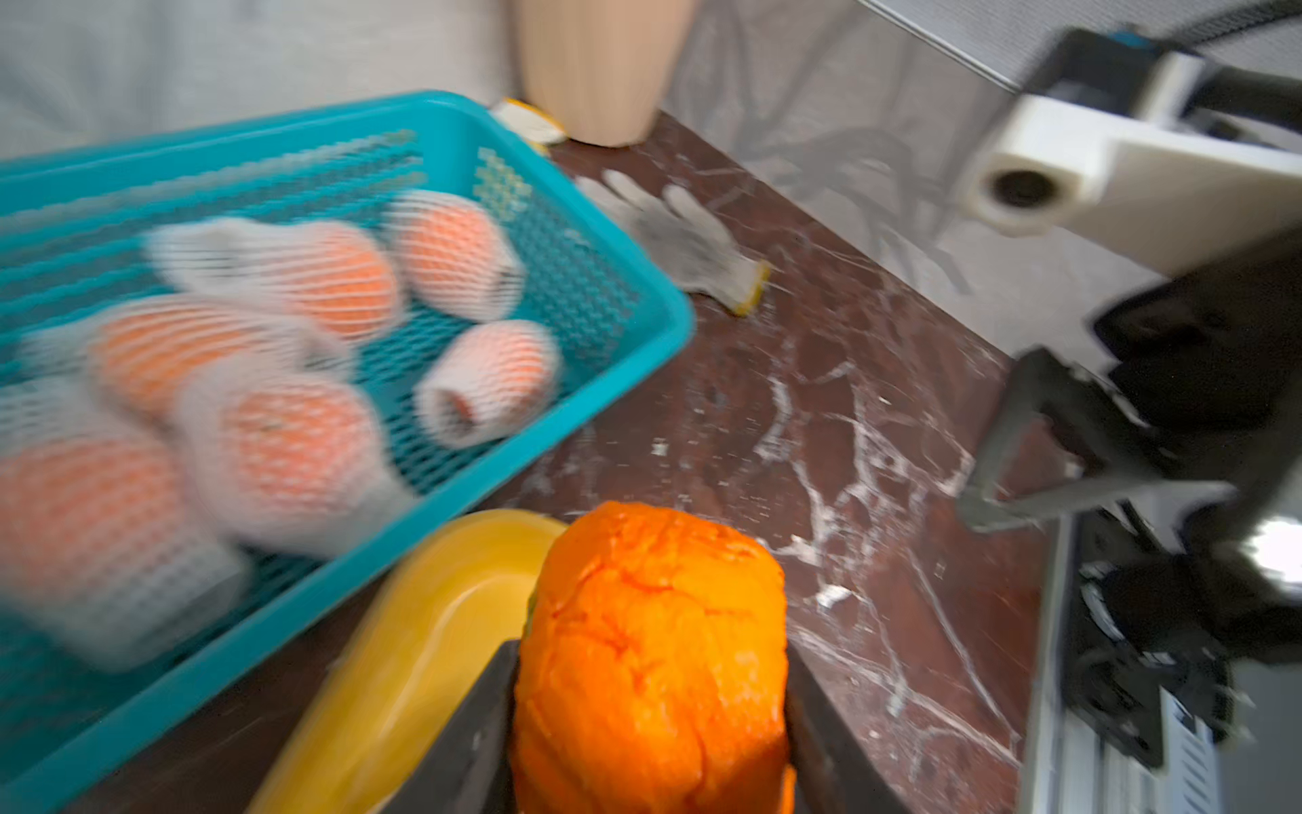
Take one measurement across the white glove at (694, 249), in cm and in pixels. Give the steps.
Actual size: about 22.2 cm
Opposite edges: (607, 170), (755, 304)
Size in the image = sqrt((755 - 607)^2 + (304 - 170)^2) = 200 px
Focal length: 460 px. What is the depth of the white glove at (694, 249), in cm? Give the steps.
Distance from the camera = focal length * actual size / size in the image = 460 * 22.2 / 200 = 51.1 cm
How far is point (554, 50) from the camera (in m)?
0.46
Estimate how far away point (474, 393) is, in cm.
26.0
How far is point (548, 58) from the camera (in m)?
0.47
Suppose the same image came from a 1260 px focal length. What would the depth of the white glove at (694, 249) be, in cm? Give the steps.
Distance from the camera = focal length * actual size / size in the image = 1260 * 22.2 / 200 = 139.9 cm
